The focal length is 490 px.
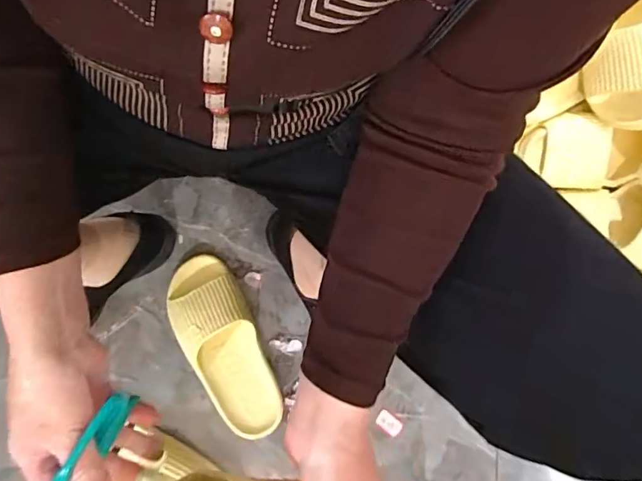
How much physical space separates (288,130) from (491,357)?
0.230m

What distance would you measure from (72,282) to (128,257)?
0.968ft

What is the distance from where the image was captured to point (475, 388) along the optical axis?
38.4 cm

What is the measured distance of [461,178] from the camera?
0.323m

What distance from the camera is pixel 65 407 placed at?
0.939 feet

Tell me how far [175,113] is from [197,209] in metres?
0.373

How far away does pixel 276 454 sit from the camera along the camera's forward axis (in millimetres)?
656

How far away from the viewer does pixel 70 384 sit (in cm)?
29.0

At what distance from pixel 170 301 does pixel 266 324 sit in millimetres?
138

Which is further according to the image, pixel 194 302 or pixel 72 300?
pixel 194 302

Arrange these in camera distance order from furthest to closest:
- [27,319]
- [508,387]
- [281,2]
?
[508,387]
[27,319]
[281,2]

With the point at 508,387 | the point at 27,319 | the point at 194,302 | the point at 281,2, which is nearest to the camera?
the point at 281,2

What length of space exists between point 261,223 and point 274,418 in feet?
0.882

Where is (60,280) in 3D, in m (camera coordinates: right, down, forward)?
(-0.174, 0.027, 0.303)

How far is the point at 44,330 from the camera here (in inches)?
11.31

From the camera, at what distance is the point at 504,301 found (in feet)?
1.288

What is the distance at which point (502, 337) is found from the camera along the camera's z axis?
0.386 meters

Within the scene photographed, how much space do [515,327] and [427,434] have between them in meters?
0.367

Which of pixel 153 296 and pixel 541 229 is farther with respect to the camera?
pixel 153 296

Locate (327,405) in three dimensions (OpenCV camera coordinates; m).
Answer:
(0.002, 0.106, 0.317)

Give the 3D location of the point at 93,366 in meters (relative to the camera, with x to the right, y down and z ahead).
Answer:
(-0.155, 0.086, 0.314)

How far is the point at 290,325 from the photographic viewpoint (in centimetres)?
68.7
